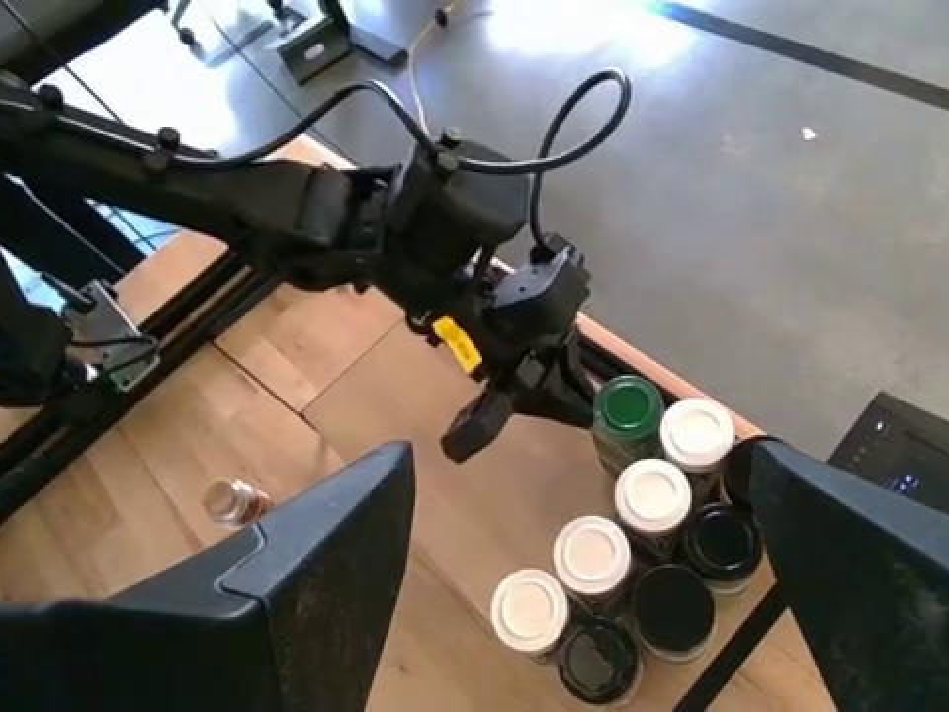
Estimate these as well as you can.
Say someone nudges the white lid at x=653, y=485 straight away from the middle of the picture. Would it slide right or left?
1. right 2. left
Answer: 1
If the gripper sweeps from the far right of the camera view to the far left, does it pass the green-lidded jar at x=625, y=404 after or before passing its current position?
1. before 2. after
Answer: 1
